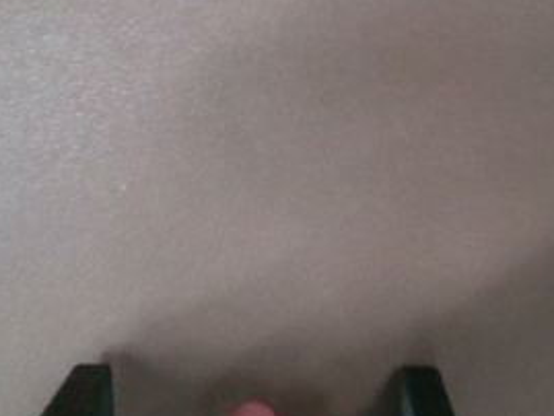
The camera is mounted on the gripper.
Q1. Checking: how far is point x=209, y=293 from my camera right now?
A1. 0.159m.

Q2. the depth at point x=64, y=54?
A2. 0.153m.

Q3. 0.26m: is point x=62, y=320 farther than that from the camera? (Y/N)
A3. N.

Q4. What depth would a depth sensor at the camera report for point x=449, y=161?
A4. 0.148m.

